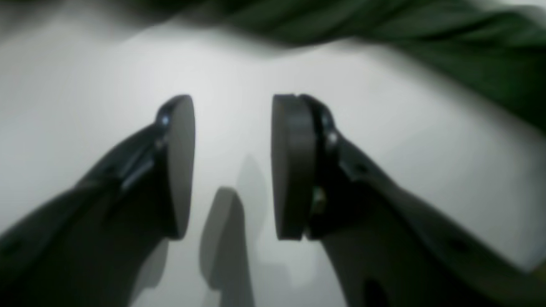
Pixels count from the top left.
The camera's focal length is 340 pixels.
Is the spot at [412, 177] or the spot at [35, 78] the nearer one?
Options: the spot at [412, 177] | the spot at [35, 78]

the spot at [35, 78]

What's the length of the vector from the spot at [261, 118] to the spot at [35, 78]?
Options: 6.5 centimetres | 11.6 centimetres | 37.1 centimetres | 20.7 centimetres

11.6 centimetres

Tell me how far into the scene the spot at [92, 209] sits, measured from the camera.
Options: 20.3 centimetres | 6.6 centimetres | 35.5 centimetres | 11.6 centimetres

6.6 centimetres

How far is the spot at [239, 100] from me, looking through this camera?
Options: 2.7 centimetres | 9.6 centimetres | 5.1 centimetres | 18.1 centimetres

18.1 centimetres

In terms of depth, which comes first from the camera: the spot at [261, 118] or the spot at [456, 13]?
Options: the spot at [456, 13] | the spot at [261, 118]

the spot at [261, 118]

What is the distance between the camera and the spot at [214, 161]?
Options: 4.2 centimetres | 17.3 centimetres | 8.5 centimetres

17.3 centimetres

How much distance lies between the spot at [456, 13] and the spot at [214, 161], point to point?
Options: 9.6 centimetres | 17.3 centimetres

17.3 centimetres

